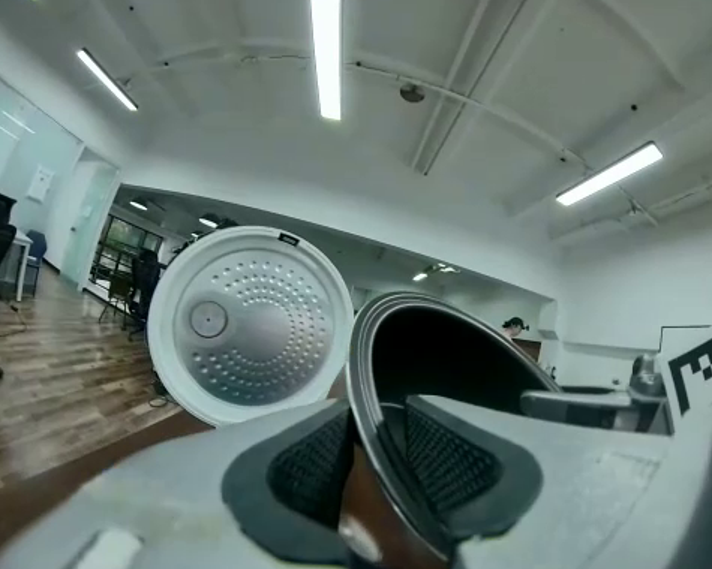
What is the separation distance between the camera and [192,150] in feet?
10.163

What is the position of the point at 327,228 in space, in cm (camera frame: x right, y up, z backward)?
(-39.0, 76.2, -302.2)

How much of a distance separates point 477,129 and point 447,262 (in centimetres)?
172.9

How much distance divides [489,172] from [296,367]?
344.4 centimetres

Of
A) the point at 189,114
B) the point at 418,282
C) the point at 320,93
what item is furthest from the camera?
the point at 418,282

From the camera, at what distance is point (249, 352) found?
27.5 cm

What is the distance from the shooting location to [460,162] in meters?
2.669

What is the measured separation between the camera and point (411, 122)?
2.386 metres

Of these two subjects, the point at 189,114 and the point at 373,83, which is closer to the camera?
the point at 373,83

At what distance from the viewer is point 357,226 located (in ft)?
9.763

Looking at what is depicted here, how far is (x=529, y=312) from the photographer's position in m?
3.538

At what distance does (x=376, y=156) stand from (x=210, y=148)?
272.1cm

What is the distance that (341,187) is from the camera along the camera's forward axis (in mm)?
3029

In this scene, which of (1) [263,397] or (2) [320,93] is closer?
(1) [263,397]

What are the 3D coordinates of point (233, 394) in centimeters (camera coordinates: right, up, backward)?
(-16.0, -14.1, -25.9)

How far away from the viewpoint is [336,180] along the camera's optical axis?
303.6cm

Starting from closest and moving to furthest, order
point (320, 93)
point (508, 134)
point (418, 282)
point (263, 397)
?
point (263, 397)
point (320, 93)
point (508, 134)
point (418, 282)

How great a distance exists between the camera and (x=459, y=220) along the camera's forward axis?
3009mm

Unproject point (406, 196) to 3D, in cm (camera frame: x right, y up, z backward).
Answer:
(71.2, 125.0, -303.5)

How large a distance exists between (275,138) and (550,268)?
484.2 cm

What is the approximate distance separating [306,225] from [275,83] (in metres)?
2.017

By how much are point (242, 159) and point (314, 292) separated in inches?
147.91

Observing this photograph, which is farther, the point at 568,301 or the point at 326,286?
the point at 568,301
